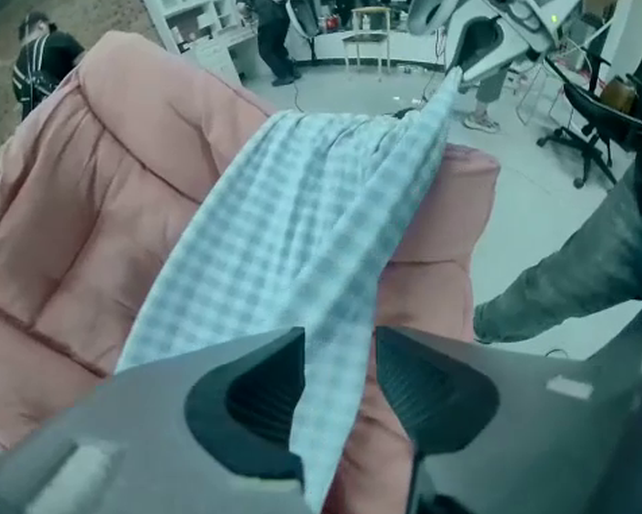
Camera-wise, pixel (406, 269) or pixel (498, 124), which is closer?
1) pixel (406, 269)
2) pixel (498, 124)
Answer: 1
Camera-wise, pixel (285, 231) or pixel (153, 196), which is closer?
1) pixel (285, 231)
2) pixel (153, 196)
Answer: 1
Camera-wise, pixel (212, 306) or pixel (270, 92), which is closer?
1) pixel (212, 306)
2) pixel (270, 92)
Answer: 1
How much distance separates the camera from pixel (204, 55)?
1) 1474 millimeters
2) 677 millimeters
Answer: 1
